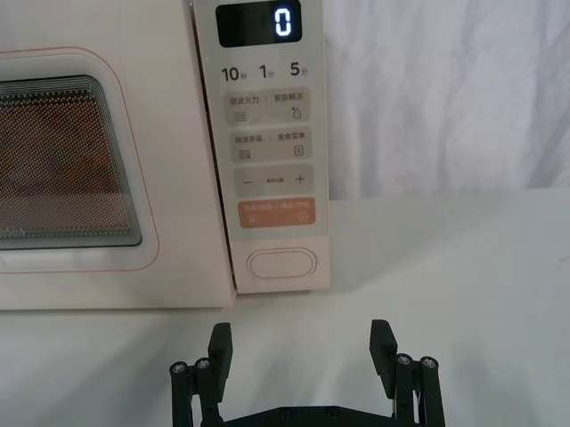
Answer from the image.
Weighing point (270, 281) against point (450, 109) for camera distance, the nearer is point (270, 281).
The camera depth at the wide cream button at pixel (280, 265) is 12 in.
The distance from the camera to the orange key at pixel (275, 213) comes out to 11 in.
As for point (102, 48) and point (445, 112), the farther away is point (445, 112).
